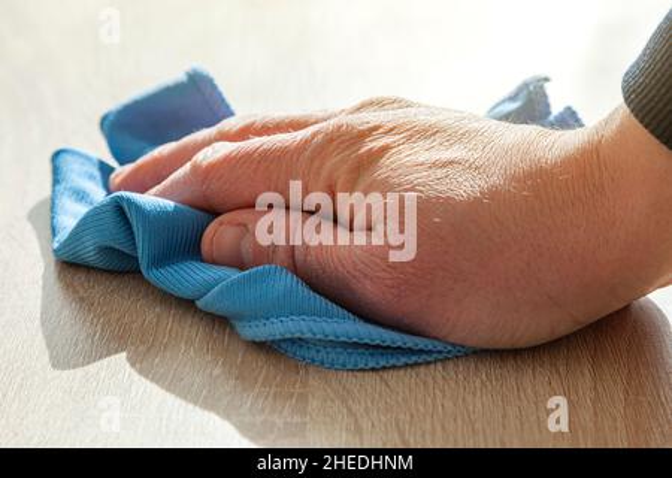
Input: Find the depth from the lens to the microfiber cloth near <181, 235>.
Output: approximately 50.8 centimeters
